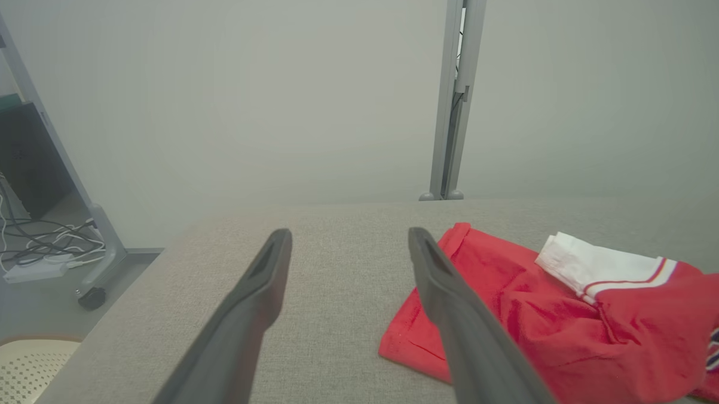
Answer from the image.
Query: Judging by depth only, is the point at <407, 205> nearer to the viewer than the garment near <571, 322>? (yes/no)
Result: No.
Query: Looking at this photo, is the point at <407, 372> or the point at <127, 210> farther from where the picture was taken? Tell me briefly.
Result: The point at <127, 210> sits farther back.
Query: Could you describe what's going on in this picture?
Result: Two dark gripper fingers reach over a grey fabric-like surface, where a crumpled red and white piece of clothing lies on the right. Behind it are pale panels with a metal post between them. On the left, a wheeled stand and a tangle of cables can be seen on the floor.
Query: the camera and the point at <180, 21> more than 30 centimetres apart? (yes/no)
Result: Yes.
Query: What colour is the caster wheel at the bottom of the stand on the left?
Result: The caster wheel is black.
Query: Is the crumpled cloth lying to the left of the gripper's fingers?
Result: No, it's on the right.
